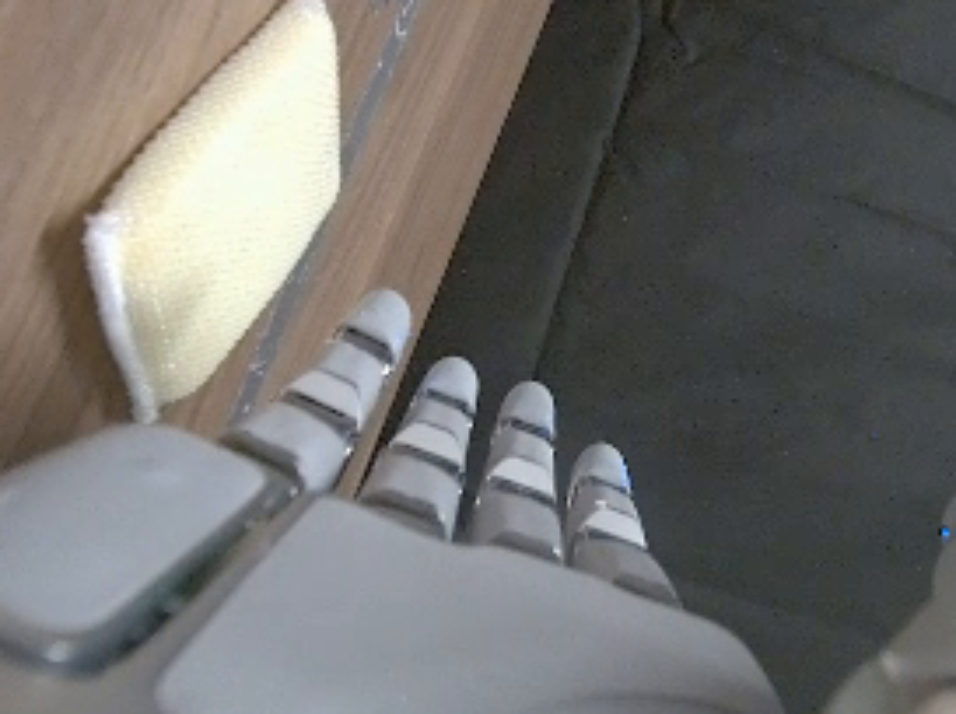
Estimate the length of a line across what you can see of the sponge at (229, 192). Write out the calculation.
Real span ≈ 10.6 cm
Opposite edges: (109, 349), (338, 52)
Apparent span = √((338 − 109)² + (349 − 52)²) = 375 px
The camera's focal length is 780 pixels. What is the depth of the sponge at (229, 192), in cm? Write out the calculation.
Distance from the camera = focal length × real span / apparent span = 780 × 10.6 / 375 = 22.0 cm
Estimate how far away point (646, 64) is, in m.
0.59
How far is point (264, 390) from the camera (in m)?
0.33
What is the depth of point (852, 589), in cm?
58.6
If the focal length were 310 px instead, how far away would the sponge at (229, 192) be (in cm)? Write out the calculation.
Distance from the camera = focal length × real span / apparent span = 310 × 10.6 / 375 = 8.8 cm
